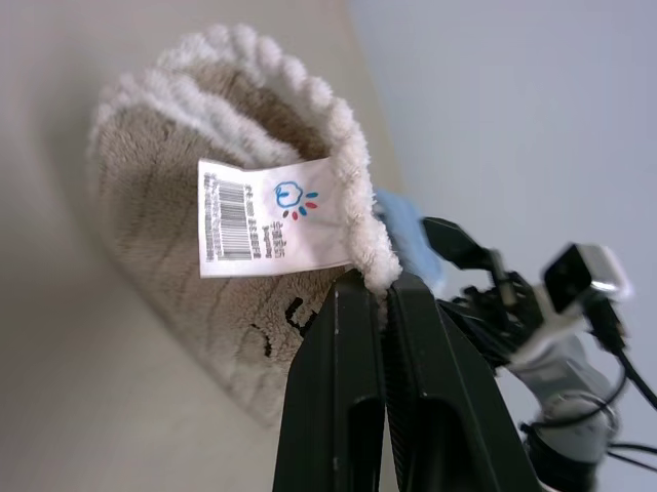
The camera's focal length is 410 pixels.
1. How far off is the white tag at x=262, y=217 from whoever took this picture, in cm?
It's roughly 11.4 cm from the lens.
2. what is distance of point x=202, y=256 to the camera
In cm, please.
Approximately 10.8 cm.
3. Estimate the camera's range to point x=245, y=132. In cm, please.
Maybe 12.5 cm.
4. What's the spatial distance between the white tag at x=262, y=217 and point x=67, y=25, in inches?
Roughly 6.2 in.
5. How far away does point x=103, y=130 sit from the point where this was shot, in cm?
I'd estimate 13.2 cm.
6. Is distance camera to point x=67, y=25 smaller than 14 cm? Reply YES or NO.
NO
